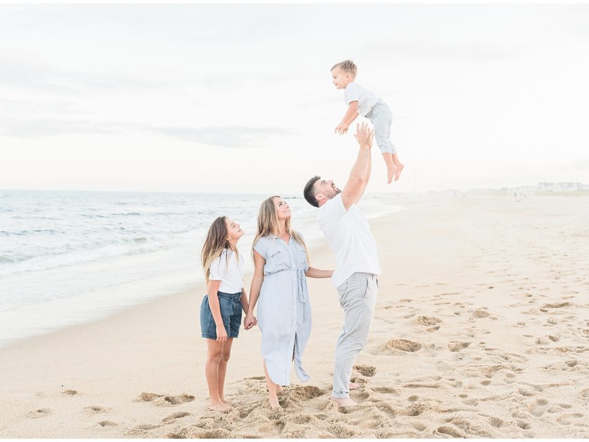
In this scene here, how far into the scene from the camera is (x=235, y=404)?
162 inches

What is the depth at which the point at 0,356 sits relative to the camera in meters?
5.62

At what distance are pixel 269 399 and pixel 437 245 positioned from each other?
1043cm

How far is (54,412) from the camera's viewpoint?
4106mm

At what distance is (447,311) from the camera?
6663 millimetres

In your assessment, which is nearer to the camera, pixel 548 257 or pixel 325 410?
pixel 325 410

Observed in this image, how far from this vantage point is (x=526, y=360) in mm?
4846

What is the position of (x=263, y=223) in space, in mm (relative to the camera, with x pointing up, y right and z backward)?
(-21, -251, -4035)

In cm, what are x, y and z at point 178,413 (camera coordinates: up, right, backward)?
(-154, -93, -400)

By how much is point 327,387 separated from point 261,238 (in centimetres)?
150

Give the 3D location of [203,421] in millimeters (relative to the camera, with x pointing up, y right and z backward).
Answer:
(-1509, -687, -3784)

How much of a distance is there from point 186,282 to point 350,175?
22.9ft

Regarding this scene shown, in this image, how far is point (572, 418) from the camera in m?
3.67

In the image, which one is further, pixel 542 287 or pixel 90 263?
pixel 90 263

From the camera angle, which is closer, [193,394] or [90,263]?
[193,394]

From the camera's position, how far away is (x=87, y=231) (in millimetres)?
21993

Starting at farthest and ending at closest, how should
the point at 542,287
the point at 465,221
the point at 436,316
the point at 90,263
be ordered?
1. the point at 465,221
2. the point at 90,263
3. the point at 542,287
4. the point at 436,316

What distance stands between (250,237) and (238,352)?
42.0 ft

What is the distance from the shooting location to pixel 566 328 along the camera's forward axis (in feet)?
18.7

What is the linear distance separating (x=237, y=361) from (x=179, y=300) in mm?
3349

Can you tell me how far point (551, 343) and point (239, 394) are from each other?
329 centimetres

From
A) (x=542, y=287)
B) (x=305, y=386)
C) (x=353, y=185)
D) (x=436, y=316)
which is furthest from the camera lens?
(x=542, y=287)

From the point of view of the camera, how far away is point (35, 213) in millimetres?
34243
